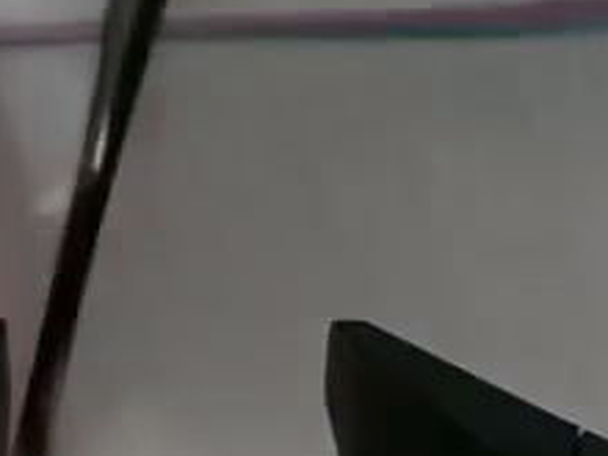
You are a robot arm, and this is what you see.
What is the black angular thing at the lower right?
Probably part of the gripper.
Depth of the thin dark utensil seen at [120, 59] from the viewer?
0.140 meters.
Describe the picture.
A blurry close-up shows a plain greyish surface with a thin, shiny dark rod on the left, a black shape at the lower right and a pinkish strip along the top.
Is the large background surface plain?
Yes, mostly plain grey.
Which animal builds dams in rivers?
Beavers build dams in rivers and streams.
